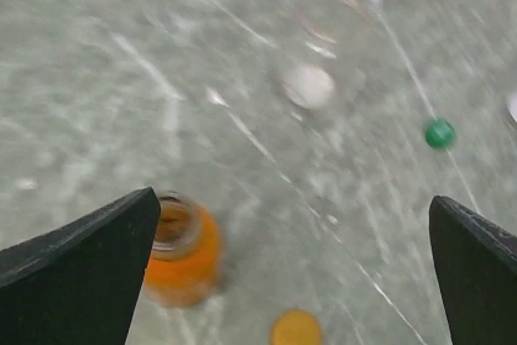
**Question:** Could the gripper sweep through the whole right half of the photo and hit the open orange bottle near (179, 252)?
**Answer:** No

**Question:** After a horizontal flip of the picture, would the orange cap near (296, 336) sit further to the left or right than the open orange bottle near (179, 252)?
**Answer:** Left

